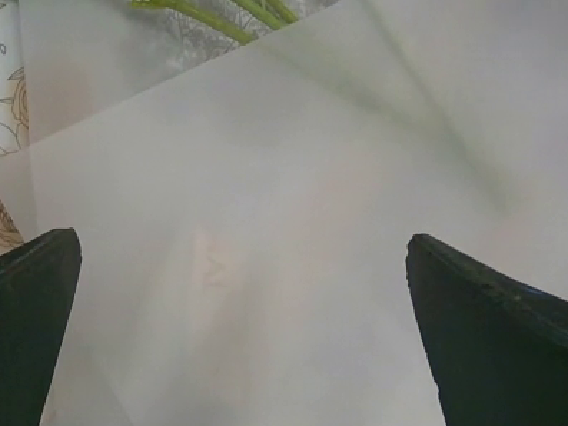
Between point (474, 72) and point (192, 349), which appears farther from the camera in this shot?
point (474, 72)

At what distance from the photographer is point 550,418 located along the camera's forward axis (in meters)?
0.085

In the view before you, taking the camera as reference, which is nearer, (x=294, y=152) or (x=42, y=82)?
(x=42, y=82)

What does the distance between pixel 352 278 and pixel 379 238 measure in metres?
0.025

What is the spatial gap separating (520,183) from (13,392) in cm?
29.4

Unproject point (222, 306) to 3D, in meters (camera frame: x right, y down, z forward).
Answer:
(-0.027, 0.040, 0.244)

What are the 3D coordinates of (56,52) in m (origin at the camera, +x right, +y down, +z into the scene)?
(-0.087, -0.061, 0.205)

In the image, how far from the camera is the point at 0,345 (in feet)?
0.336

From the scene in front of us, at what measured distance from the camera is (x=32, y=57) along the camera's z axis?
0.201 m

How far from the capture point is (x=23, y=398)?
0.373ft

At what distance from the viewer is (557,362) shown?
8.3 cm

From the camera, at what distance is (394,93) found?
0.925 feet

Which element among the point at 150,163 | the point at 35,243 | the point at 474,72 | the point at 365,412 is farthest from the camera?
the point at 474,72

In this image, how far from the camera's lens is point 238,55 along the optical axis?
241mm

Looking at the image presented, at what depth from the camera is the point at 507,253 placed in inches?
12.86

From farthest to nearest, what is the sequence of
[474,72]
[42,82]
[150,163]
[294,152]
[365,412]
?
1. [474,72]
2. [365,412]
3. [294,152]
4. [150,163]
5. [42,82]

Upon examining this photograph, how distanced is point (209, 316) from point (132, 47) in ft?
0.382

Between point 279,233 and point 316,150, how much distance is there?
4.3 centimetres

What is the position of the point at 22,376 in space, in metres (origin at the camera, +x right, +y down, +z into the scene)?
(-0.053, 0.033, 0.112)

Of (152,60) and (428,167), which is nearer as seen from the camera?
(152,60)

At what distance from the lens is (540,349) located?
87 millimetres

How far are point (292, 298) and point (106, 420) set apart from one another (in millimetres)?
94

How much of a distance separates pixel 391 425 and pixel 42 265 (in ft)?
0.736
